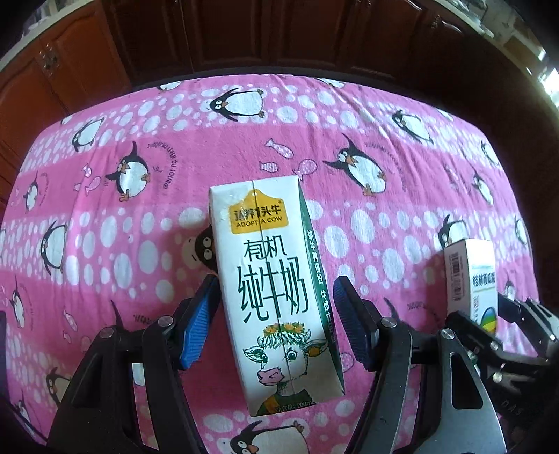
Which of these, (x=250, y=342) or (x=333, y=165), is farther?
(x=333, y=165)

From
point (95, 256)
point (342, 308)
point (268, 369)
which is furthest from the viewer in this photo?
point (95, 256)

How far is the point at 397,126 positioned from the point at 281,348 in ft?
0.74

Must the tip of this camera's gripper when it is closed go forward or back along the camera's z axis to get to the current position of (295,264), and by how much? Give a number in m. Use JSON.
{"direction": "back", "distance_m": 0.036}

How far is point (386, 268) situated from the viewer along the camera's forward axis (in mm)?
135

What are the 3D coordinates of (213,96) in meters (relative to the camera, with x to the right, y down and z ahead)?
(-0.062, -0.130, 0.178)

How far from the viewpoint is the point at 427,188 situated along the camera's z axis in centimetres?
16.1

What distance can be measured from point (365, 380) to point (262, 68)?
124.4 cm

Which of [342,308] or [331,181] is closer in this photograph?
[342,308]

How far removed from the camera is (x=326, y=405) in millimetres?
101

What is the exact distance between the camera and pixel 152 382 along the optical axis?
43 mm

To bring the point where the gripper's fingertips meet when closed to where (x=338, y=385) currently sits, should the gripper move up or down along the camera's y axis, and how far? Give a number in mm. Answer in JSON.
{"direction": "down", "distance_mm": 38}

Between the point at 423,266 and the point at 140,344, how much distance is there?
0.600 ft

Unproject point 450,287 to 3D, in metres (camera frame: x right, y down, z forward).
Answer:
(0.138, 0.047, 0.124)

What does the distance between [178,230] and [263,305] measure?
8.2 centimetres

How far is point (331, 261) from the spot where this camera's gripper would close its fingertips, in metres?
0.04

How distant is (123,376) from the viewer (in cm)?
4.7

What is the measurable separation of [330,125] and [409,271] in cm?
13.8

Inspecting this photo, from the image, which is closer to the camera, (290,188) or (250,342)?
(250,342)

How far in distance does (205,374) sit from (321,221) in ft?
0.41

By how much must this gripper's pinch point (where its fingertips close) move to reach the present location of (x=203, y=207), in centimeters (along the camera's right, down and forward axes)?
(-4.9, -4.9, 1.0)

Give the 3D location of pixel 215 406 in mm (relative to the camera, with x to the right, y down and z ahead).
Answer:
(-38, 112, 97)

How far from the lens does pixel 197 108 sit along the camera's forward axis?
0.17 meters

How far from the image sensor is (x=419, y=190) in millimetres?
159

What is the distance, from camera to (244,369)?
7.7 cm

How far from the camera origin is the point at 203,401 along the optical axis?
97mm

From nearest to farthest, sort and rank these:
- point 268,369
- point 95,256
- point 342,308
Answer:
point 268,369 → point 342,308 → point 95,256
